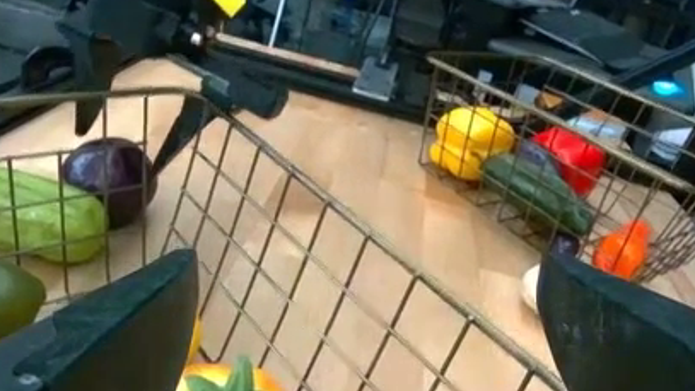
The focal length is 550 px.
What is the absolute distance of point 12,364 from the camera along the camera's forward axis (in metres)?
0.059

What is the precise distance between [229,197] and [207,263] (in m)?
0.101

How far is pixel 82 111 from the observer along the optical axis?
1.258 feet

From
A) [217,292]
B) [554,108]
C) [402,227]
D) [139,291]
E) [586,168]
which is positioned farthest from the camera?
[554,108]

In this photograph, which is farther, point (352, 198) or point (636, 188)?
point (636, 188)

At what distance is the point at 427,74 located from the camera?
2.426 ft

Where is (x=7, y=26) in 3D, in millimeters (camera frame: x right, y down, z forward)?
(-1821, -904, 2787)

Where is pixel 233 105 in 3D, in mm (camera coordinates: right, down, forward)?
(-78, -61, 366)

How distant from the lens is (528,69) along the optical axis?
2.886ft

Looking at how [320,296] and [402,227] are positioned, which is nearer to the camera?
[320,296]

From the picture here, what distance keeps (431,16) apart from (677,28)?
3351 mm

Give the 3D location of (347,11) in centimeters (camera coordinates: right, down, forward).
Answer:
(-0.2, -38.9, 115.7)

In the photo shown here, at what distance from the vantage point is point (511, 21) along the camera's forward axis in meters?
1.013

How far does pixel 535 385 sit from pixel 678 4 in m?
3.664

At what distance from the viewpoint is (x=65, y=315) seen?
0.073 m

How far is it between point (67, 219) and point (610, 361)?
336mm

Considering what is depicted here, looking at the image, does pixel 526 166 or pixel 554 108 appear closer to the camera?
pixel 526 166

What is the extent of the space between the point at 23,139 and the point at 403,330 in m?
0.381

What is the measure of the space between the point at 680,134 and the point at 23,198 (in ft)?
2.619

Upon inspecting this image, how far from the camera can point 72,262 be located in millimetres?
353

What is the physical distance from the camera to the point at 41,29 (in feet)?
9.436

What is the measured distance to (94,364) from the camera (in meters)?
0.067

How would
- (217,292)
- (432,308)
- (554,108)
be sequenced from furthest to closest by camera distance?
(554,108), (432,308), (217,292)
